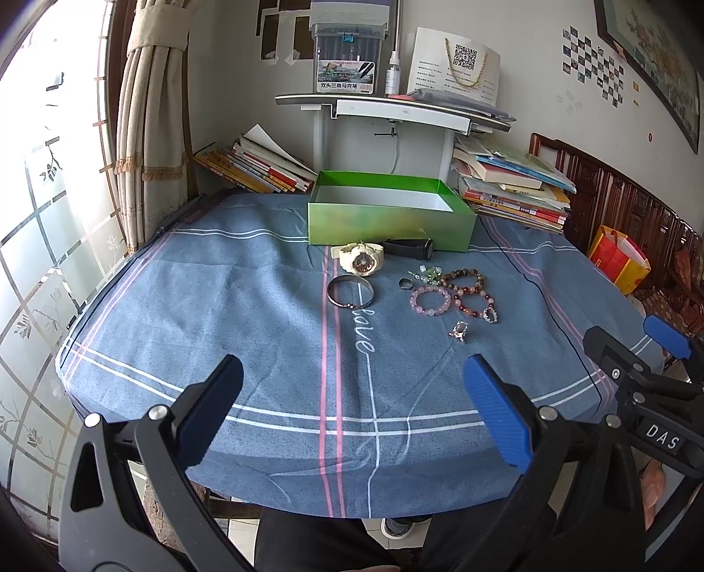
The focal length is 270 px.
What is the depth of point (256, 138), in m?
0.511
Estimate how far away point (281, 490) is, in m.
0.173
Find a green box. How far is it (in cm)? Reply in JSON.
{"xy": [350, 207], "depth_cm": 39.1}
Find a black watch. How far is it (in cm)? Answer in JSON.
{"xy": [419, 249], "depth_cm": 39.9}
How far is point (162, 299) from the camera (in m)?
0.304
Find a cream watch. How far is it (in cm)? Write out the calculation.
Pixel: (360, 259)
Edge pixels: (339, 259), (383, 259)
Apparent span = 383 - 339 = 44 px
Physical span ≈ 5.9 cm
Depth = focal length * physical span / apparent span = 270 * 5.9 / 44 = 36.2 cm
